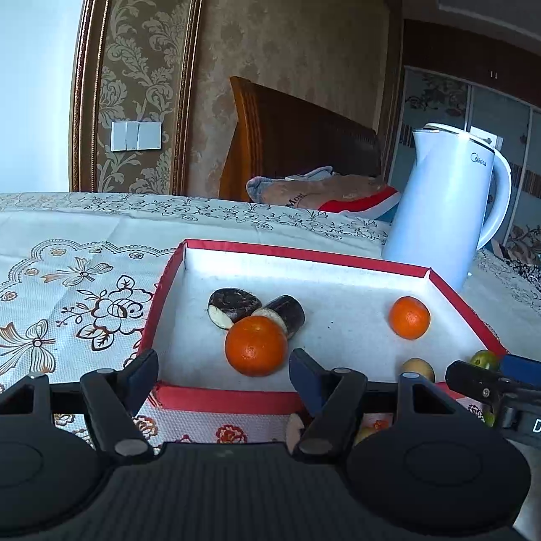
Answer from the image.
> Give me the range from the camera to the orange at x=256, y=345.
About 20.3 centimeters.
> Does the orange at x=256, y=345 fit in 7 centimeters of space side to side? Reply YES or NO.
YES.
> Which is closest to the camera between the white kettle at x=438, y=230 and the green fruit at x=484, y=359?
Should be the green fruit.
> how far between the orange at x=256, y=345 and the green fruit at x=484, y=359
Close to 21.4 centimeters.
